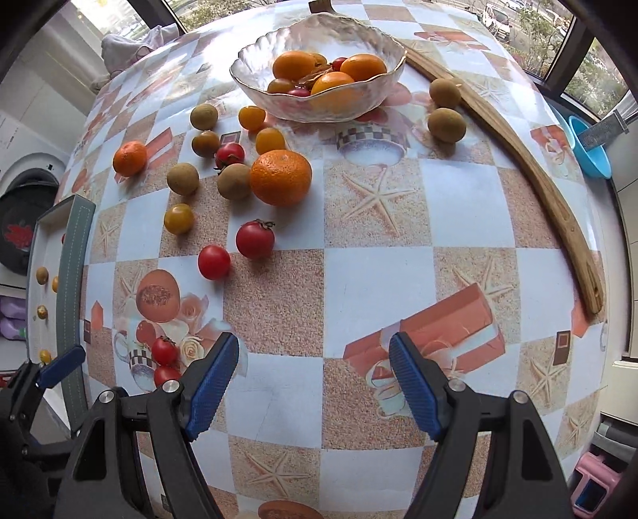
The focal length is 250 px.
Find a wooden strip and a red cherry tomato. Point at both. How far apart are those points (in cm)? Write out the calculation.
Wooden strip: pixel (473, 109), depth: about 13.2 cm
Red cherry tomato: pixel (213, 262), depth: about 14.1 cm
Difference across the image: about 22.6 cm
Depth difference = 14.1 - 13.2 = 0.9 cm
Total distance = sqrt(difference across the image^2 + depth difference^2) = sqrt(22.6^2 + 0.9^2) = 22.6 cm
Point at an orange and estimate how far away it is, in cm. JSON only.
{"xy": [280, 173], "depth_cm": 12.6}
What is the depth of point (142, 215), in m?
0.18
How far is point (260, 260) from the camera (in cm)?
15.3
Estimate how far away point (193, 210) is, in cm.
17.0
